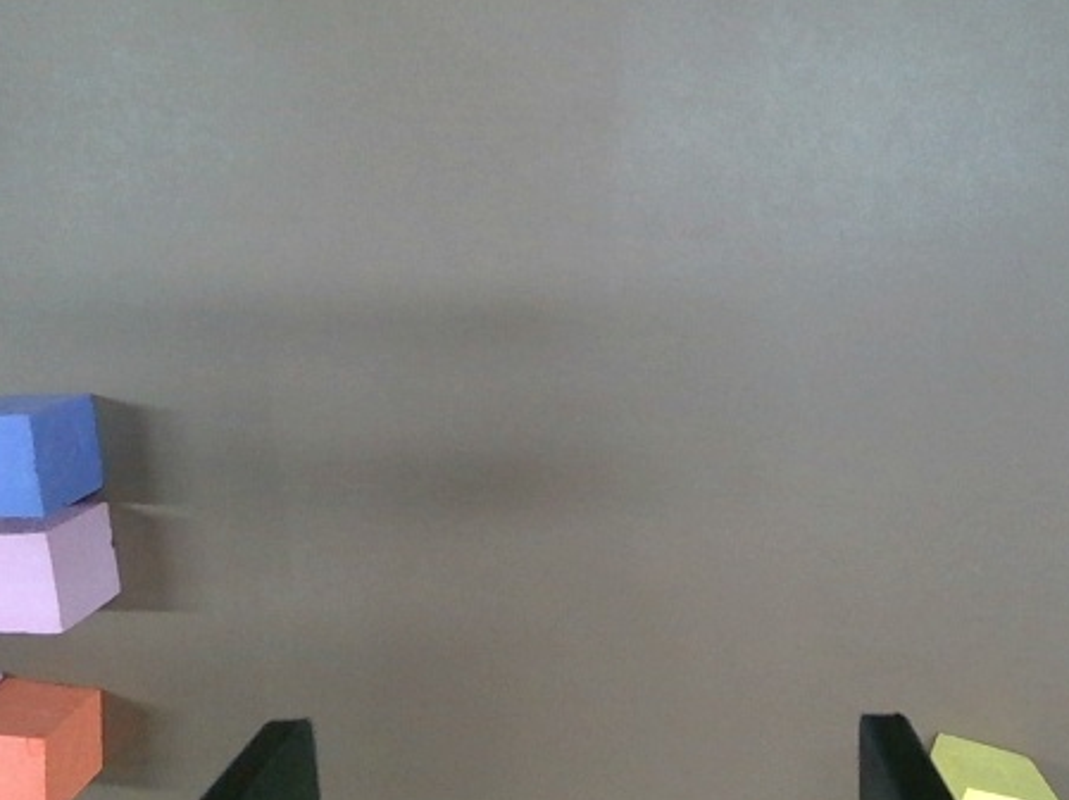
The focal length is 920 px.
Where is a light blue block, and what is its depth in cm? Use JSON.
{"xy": [17, 458], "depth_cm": 50.6}
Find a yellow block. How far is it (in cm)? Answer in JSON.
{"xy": [996, 784], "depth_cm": 55.0}
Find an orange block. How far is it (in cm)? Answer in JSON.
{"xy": [22, 748], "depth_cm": 54.4}
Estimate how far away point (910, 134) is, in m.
0.515
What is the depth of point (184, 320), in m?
0.548
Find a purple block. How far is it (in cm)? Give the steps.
Position in the image: (29, 577)
Edges: (26, 519), (41, 633)
Span in pixels = √((41 - 26)² + (633 - 519)²) = 115 px
Physical span ≈ 6.6 cm
Distance = focal length · physical span / span in pixels = 920 · 6.6 / 115 = 52.8 cm
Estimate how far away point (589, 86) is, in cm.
51.5
